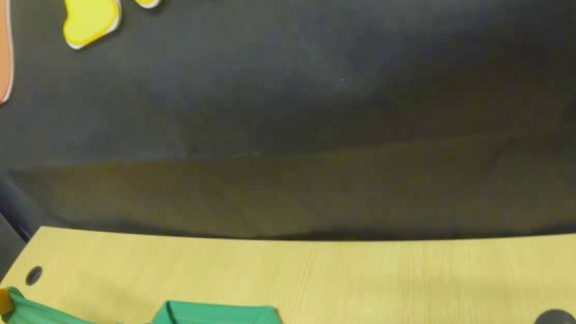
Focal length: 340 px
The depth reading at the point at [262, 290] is 36.6 centimetres.
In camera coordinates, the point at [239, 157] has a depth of 34.3 centimetres.
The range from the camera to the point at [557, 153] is 23.9 centimetres.
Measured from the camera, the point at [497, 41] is 19.6 centimetres away.
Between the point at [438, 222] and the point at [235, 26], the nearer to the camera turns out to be the point at [235, 26].
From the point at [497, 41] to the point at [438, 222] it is 23.7 centimetres.
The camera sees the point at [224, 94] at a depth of 29.7 centimetres.
